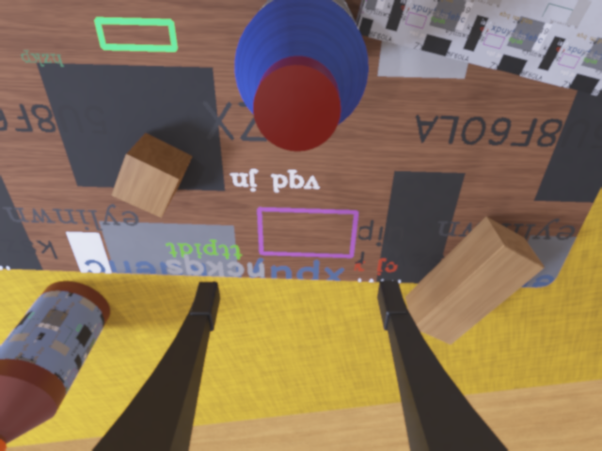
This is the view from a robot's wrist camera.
[request] What's the straight distance from the bottle @ (301, 83) over to the block @ (150, 175) (centimetres)?
[reply] 19.5 centimeters.
[request] is the camera less than 50 centimeters away from the block @ (150, 175)
[reply] Yes.
[request] Is it the spot at (195, 216) or the bottle @ (301, 83) that's closer to the camera?
[reply] The bottle @ (301, 83).
[request] Depth to the spot at (588, 120), please. Give it in centimetres.
[reply] 30.2 centimeters.
